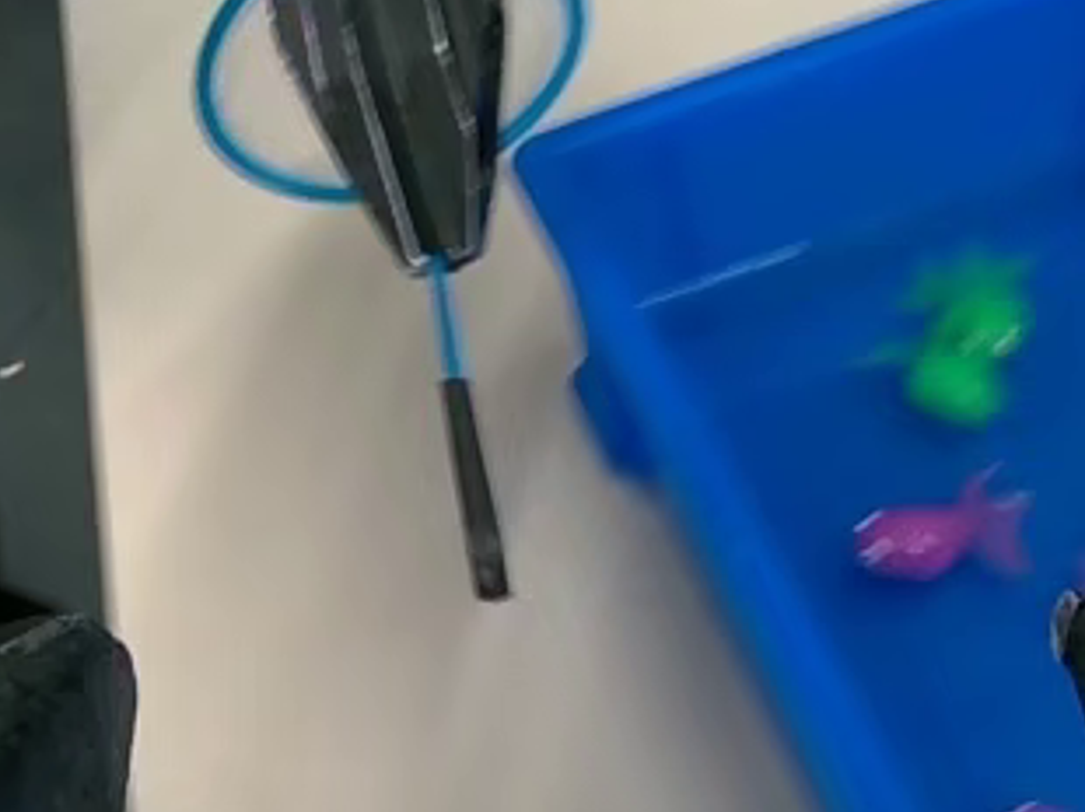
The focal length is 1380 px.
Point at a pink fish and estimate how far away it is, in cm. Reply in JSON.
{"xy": [908, 544], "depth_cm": 29.2}
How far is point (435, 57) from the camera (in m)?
0.233
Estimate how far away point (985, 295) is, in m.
0.330
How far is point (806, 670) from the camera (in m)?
0.229
